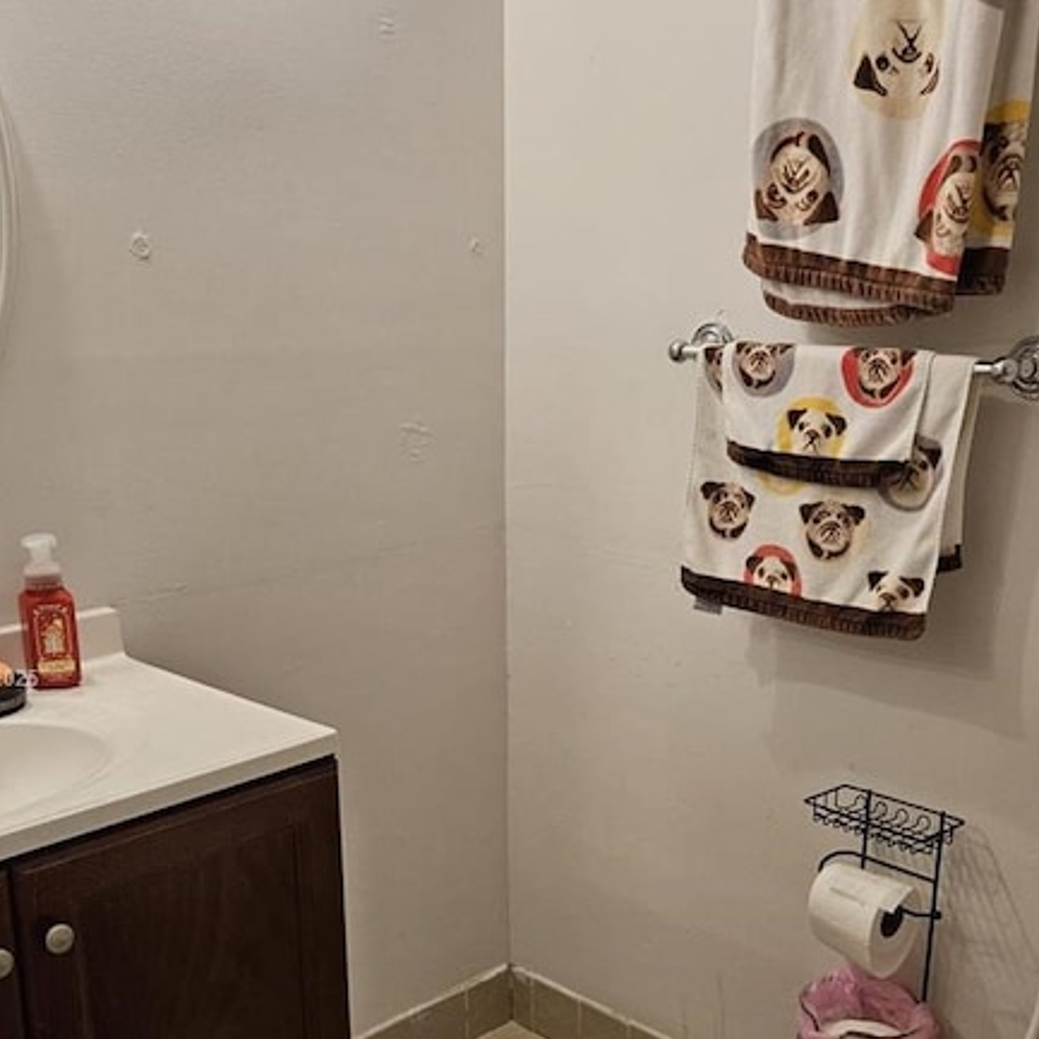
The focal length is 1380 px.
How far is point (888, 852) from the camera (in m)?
1.92
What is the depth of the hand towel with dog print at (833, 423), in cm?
176.0
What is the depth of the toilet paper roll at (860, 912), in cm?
182.4
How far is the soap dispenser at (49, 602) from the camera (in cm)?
168.6
